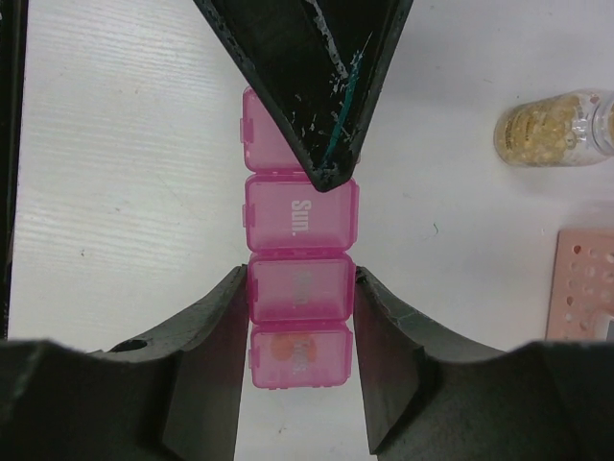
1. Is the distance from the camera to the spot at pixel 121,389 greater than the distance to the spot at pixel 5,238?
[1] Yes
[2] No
2
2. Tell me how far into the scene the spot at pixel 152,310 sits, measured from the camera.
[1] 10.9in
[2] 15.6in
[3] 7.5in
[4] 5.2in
1
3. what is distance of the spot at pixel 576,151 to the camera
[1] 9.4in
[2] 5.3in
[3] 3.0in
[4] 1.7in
1
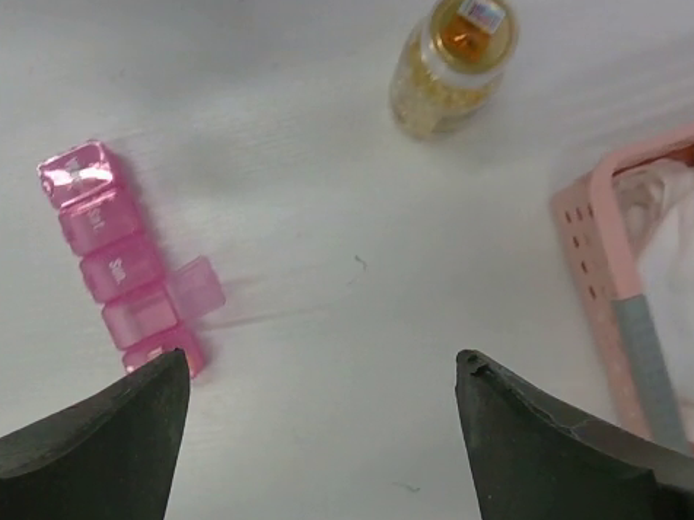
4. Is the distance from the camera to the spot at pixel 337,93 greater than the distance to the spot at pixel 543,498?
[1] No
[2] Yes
2
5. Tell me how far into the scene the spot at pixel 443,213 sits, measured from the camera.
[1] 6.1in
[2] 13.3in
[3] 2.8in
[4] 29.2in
2
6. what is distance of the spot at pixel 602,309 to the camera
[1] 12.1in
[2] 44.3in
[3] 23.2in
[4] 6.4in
1
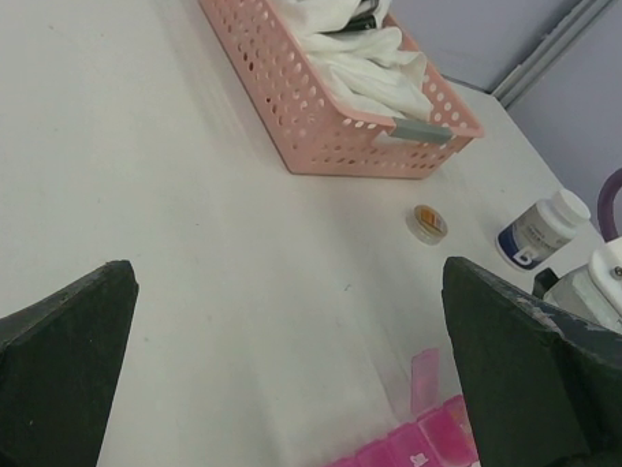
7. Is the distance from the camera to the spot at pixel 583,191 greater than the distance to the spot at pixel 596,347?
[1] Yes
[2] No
1
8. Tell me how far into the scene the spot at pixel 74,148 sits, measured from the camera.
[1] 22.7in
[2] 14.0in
2
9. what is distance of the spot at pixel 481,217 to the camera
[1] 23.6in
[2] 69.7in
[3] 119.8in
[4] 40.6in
1
